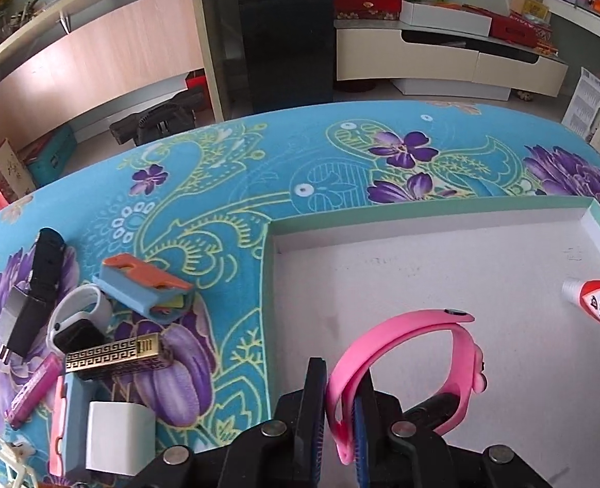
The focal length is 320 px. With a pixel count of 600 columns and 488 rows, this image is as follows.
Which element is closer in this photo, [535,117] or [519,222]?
[519,222]

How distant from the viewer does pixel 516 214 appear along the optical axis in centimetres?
20.9

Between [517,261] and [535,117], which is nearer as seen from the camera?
[517,261]

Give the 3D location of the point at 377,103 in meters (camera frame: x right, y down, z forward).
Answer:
(0.086, -0.167, 0.339)

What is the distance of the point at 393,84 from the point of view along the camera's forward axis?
54.02 inches

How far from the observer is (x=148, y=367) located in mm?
173

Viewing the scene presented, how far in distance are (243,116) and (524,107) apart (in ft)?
4.779

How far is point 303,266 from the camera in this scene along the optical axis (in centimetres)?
20.9

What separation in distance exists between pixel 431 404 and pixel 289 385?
0.272 ft

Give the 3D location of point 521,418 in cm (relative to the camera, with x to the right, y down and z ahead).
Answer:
(12.5, 9.6, 12.7)

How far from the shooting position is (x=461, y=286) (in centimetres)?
18.8

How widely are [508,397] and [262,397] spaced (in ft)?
0.470

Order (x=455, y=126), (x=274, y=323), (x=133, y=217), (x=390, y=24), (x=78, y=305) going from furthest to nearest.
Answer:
1. (x=390, y=24)
2. (x=455, y=126)
3. (x=133, y=217)
4. (x=78, y=305)
5. (x=274, y=323)

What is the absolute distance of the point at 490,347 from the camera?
158 millimetres

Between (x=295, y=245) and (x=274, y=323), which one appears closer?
(x=274, y=323)

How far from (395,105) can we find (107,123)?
5.204 ft

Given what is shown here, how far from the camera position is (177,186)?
27.3 cm

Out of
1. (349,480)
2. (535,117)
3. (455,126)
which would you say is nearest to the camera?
(349,480)

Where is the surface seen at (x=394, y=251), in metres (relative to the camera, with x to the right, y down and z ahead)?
(0.064, 0.005, 0.210)

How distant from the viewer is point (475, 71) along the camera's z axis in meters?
1.140

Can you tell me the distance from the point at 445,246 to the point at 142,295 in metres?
0.206

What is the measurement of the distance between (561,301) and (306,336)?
0.186 metres

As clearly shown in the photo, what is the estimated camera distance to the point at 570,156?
0.279m
